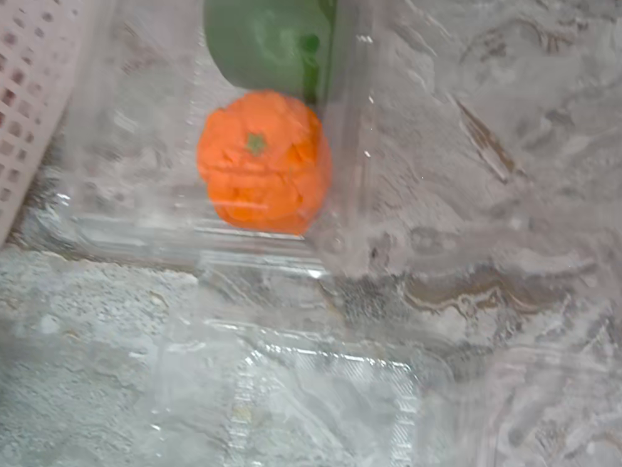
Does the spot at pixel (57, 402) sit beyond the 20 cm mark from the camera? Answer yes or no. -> Yes
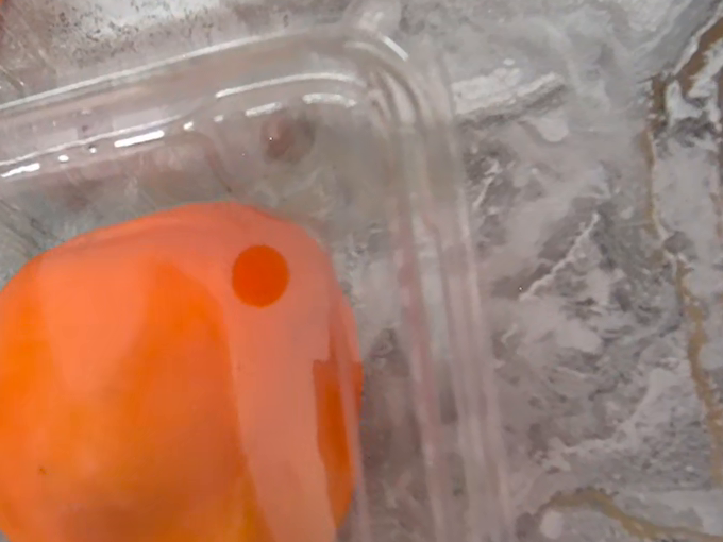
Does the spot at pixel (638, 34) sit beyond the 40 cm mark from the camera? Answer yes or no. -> No
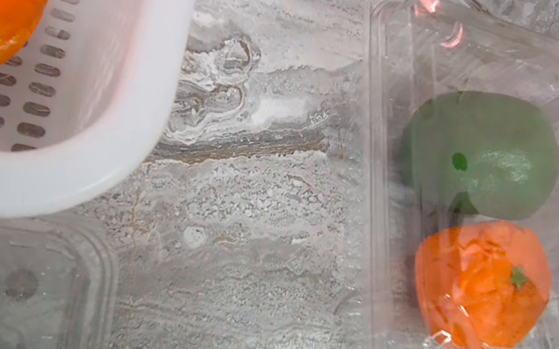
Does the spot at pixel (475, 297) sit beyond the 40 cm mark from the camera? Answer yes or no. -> No
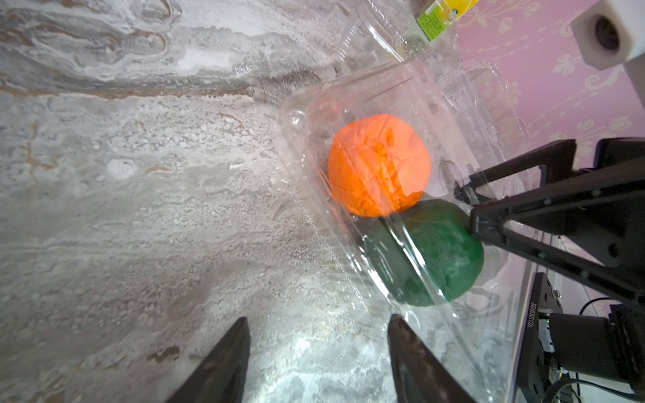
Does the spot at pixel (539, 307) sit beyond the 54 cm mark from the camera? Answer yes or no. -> No
